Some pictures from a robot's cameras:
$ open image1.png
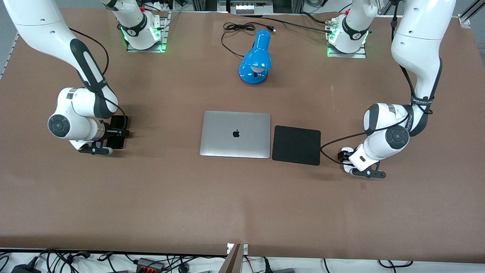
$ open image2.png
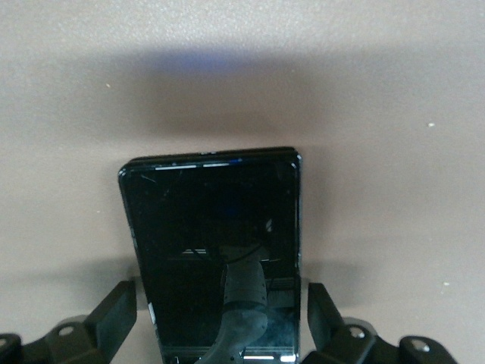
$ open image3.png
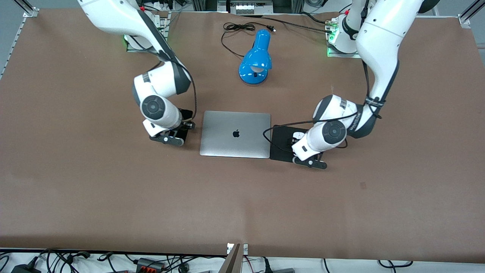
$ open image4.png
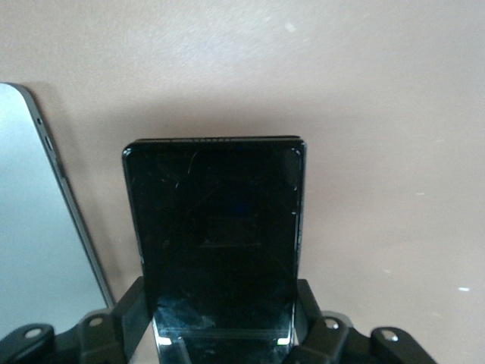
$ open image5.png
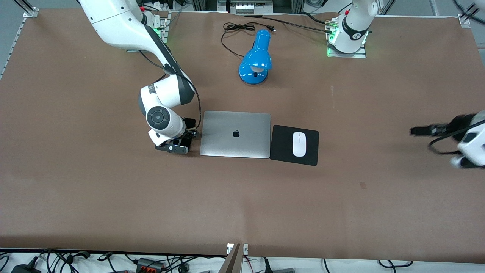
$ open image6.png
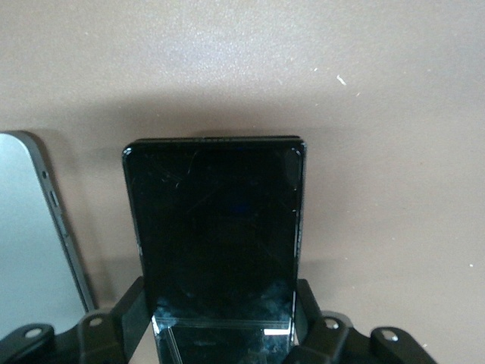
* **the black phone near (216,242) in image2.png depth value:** 5 inches
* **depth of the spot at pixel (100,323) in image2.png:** 4 inches
